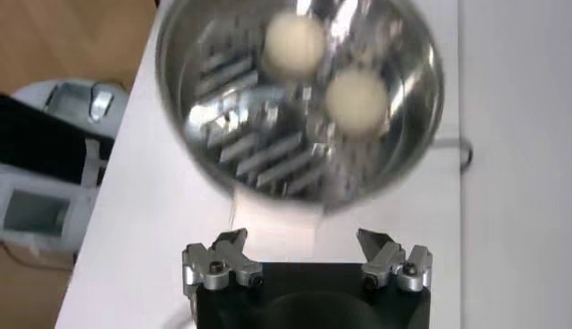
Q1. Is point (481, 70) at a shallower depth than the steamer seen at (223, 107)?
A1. Nope

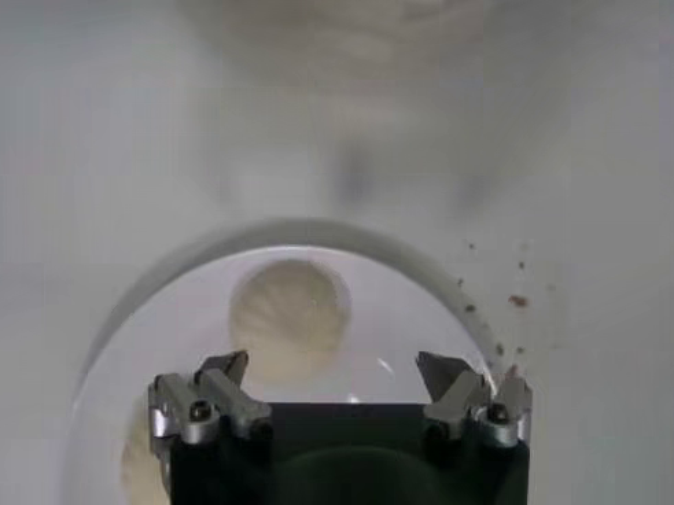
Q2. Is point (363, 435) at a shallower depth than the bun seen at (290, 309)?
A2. Yep

